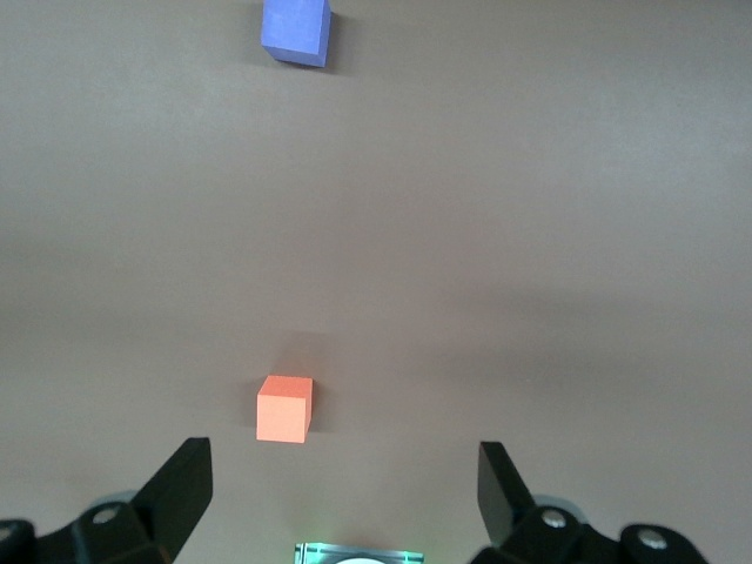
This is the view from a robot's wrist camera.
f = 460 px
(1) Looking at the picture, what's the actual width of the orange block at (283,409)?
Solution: Roughly 0.069 m.
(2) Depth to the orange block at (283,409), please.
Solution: Roughly 0.565 m.
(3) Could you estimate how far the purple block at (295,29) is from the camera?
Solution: Roughly 0.454 m.
